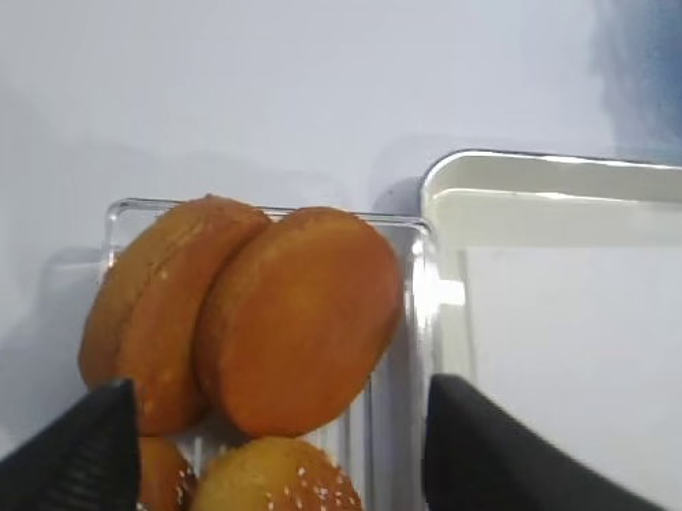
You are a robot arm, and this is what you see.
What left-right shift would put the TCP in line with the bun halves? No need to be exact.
1 centimetre to the right.
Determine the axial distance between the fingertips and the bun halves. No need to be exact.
13 centimetres.
